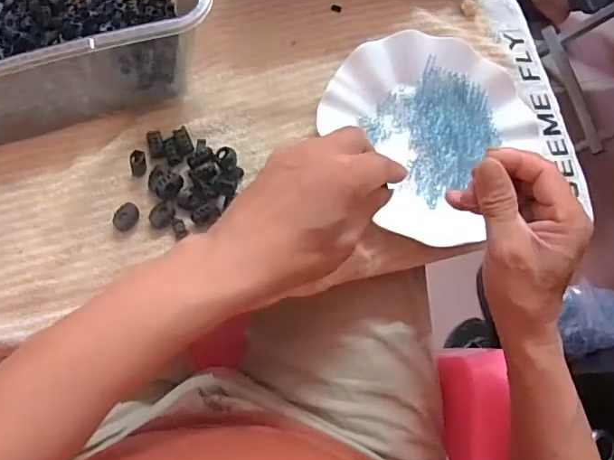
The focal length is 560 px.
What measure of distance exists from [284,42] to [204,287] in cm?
26.0

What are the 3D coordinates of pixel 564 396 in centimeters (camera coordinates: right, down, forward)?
(17.6, 11.0, 33.6)

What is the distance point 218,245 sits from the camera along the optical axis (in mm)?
303

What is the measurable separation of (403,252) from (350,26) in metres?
0.208

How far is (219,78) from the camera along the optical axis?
44.7 cm

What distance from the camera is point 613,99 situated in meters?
1.091

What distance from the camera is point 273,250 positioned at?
304mm

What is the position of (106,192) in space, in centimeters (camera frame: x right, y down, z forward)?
(-15.5, -3.0, 41.4)

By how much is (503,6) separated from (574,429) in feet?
1.327

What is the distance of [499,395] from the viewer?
1.346ft

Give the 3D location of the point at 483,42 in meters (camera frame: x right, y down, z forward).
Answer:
(0.170, -0.180, 0.494)

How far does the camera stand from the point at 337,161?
31.2 centimetres

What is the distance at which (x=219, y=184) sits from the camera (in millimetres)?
419

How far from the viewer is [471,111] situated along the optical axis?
456mm

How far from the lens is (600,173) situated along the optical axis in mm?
1074

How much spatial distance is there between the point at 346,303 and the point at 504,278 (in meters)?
0.169
